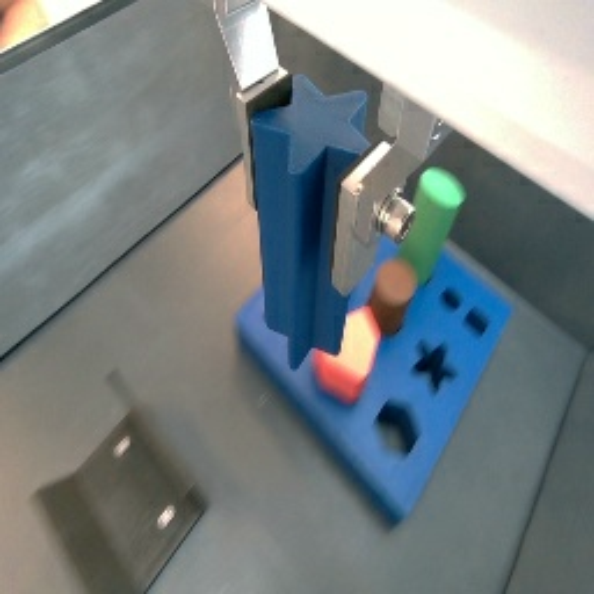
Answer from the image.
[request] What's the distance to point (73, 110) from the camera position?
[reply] It's roughly 460 millimeters from the lens.
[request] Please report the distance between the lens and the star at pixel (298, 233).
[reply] Estimated at 134 millimeters.
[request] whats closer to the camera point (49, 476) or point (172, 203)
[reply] Pretty sure it's point (49, 476).
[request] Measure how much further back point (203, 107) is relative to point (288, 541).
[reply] By about 192 millimeters.
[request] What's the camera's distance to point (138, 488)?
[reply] It's 368 millimeters away.
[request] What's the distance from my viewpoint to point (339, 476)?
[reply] Approximately 383 millimeters.
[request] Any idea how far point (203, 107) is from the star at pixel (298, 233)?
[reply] My estimate is 480 millimeters.
